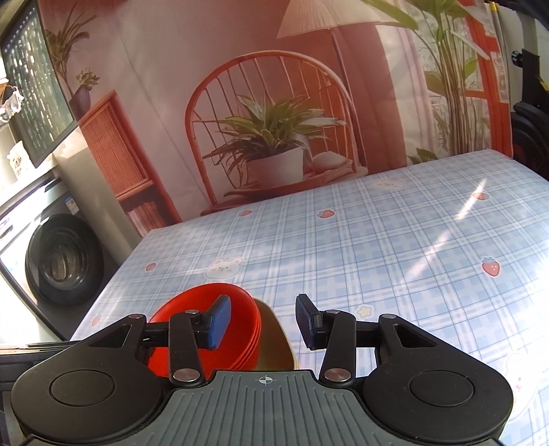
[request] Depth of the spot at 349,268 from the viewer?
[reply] Depth: 30 centimeters.
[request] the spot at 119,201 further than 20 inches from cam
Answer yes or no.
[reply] yes
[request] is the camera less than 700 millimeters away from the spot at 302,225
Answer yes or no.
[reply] yes
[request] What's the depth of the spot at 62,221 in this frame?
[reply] Approximately 105 centimeters.
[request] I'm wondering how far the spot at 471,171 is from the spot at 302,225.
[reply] Estimated: 35 centimeters.
